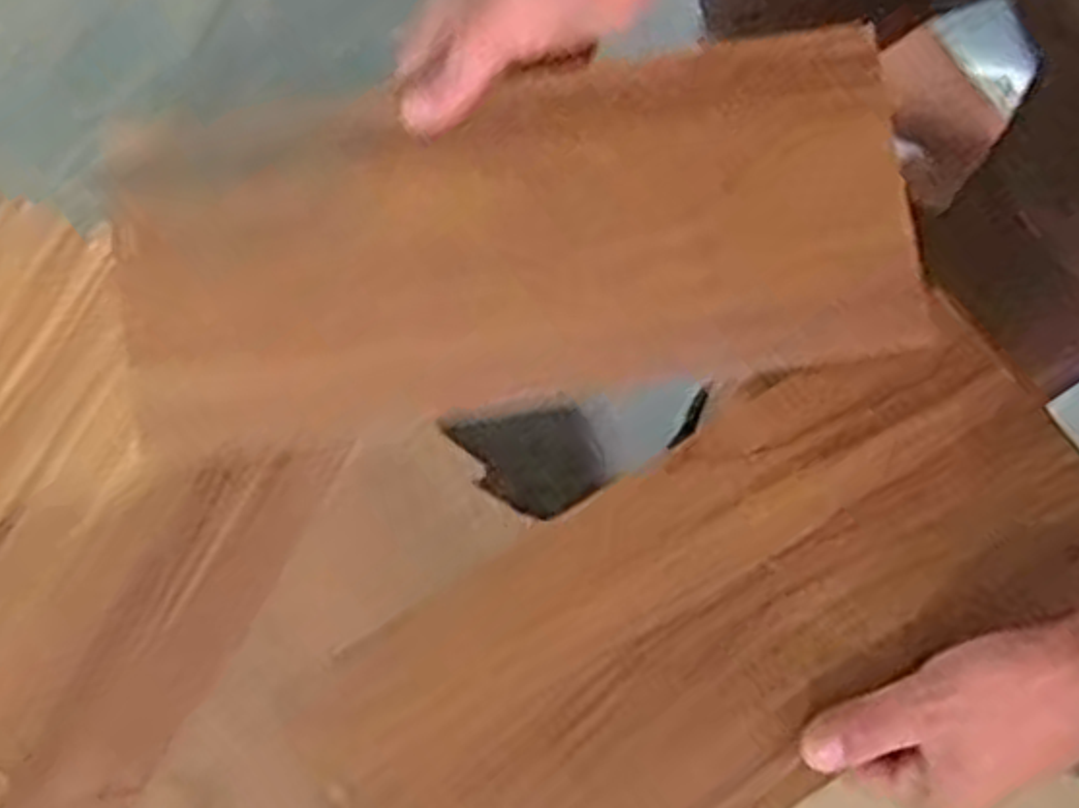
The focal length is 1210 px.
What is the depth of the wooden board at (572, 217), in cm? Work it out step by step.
Edges: (123, 306), (902, 185)
Real size ≈ 34.8 cm
Size in the image = √((902 − 123)² + (306 − 185)²) = 788 px
Depth = focal length × real size ÷ size in the image = 1210 × 34.8 ÷ 788 = 53.4 cm
